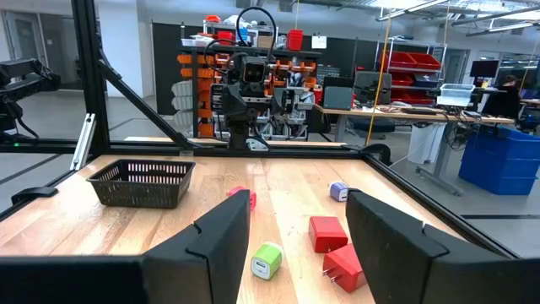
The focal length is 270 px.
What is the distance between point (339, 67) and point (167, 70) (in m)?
2.89

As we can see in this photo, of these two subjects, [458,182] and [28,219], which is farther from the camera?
[458,182]

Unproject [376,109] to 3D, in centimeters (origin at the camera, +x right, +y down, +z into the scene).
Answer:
(96.6, -40.9, 249.8)

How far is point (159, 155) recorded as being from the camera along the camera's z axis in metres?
0.72

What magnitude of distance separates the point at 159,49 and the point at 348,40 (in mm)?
3151

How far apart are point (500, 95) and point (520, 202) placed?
184.5cm

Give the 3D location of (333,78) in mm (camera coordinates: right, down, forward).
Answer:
(512, -625, 2244)

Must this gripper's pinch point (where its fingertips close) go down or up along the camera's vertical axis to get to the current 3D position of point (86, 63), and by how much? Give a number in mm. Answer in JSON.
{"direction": "up", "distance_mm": 232}

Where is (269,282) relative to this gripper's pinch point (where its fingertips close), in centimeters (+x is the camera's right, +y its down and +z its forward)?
(-1.3, 13.6, 21.7)

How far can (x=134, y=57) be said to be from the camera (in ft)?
15.81

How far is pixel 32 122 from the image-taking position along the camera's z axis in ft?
10.71

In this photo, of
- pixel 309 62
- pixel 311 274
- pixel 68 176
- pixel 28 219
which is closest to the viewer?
pixel 311 274

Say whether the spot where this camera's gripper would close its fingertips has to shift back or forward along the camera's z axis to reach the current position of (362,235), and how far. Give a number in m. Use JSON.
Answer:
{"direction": "back", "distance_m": 0.020}

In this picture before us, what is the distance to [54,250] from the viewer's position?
35.2 cm

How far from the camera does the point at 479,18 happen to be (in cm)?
444.7

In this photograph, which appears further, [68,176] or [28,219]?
[68,176]

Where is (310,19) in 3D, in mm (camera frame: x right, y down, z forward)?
(654, -2282, 4618)

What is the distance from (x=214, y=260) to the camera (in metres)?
0.06

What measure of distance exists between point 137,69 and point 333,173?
5163 mm

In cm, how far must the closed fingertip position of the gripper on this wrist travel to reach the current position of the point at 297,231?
34.0

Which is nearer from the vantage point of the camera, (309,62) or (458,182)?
(309,62)

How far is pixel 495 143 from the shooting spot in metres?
2.61

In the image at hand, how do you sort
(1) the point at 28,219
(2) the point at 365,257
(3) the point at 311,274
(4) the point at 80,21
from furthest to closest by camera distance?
(4) the point at 80,21 → (1) the point at 28,219 → (3) the point at 311,274 → (2) the point at 365,257

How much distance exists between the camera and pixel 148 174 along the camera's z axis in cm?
54.1

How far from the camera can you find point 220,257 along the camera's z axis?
66 millimetres

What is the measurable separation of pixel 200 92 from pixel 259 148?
2.01m

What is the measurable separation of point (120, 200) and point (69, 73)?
18.040ft
